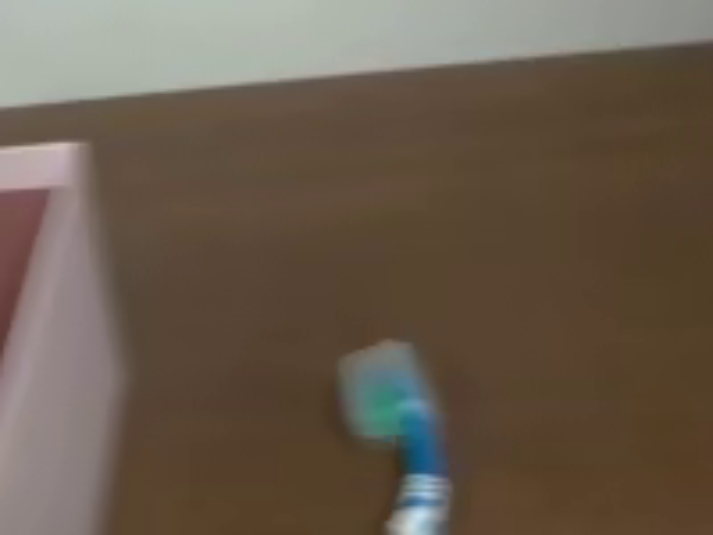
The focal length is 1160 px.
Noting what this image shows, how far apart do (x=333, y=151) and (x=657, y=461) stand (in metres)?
0.235

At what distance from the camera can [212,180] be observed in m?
0.528

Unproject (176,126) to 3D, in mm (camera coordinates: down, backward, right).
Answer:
(-72, -580, -92)

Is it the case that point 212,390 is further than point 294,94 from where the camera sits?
No

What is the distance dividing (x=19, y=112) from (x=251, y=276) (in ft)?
0.746

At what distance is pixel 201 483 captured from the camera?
0.359 metres

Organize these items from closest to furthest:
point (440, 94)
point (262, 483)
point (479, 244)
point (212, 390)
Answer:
point (262, 483) < point (212, 390) < point (479, 244) < point (440, 94)

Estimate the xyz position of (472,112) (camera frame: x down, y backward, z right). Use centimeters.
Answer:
(-7.6, -57.7, 5.4)

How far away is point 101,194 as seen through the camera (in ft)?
1.716

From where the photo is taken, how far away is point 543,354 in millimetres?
410

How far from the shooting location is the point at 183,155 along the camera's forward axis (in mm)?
551

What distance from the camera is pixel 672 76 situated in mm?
601

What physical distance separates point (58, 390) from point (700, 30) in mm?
444

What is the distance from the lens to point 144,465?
14.47 inches

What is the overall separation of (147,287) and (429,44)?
24.2cm

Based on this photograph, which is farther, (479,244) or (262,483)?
(479,244)

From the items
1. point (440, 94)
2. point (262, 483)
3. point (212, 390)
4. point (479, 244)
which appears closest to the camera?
point (262, 483)

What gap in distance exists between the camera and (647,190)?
50.4 centimetres

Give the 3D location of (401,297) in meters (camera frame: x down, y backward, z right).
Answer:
(0.011, -0.443, 0.015)

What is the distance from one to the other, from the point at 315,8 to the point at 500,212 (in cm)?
17.8

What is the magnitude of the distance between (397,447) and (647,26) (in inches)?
13.55

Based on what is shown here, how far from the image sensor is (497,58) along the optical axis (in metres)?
0.632
